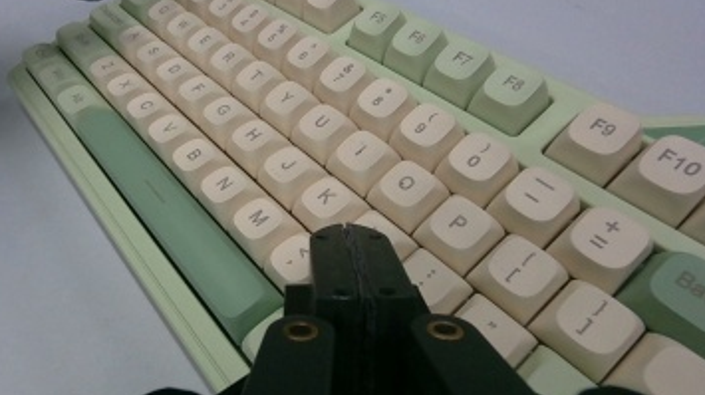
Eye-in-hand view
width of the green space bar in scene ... 2 centimetres
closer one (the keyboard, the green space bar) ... the green space bar
